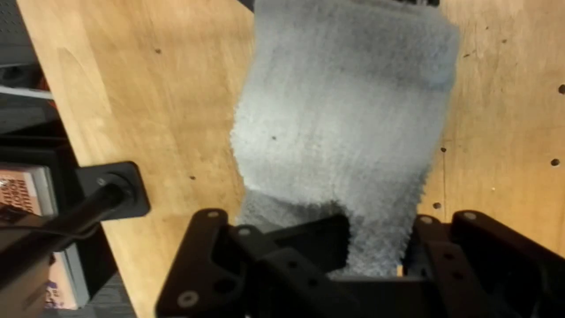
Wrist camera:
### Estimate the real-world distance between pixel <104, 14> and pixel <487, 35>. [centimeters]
41.3 centimeters

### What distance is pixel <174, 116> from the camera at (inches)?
15.5 inches

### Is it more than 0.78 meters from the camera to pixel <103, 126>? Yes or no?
no

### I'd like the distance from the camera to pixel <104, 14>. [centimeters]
36.4 centimeters

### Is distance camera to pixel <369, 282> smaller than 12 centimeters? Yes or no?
yes

